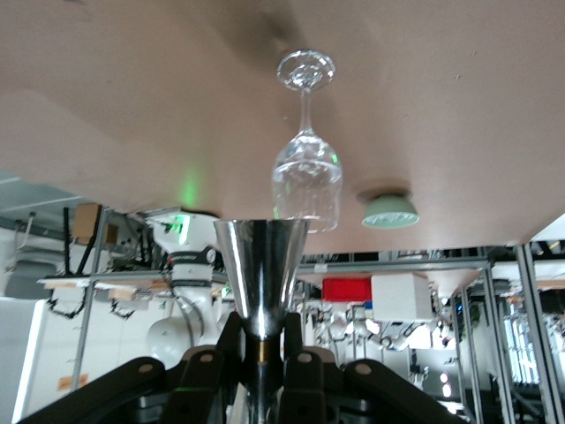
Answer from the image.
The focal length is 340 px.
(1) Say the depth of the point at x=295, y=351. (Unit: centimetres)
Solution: 12.4 cm
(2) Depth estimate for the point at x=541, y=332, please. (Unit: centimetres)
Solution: 117.5 cm
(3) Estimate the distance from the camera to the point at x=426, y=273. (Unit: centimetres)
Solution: 215.3 cm
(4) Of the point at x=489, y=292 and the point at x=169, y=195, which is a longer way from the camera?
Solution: The point at x=489, y=292
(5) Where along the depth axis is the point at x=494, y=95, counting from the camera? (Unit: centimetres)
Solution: 45.4 cm
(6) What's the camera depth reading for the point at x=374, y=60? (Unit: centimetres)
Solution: 39.6 cm
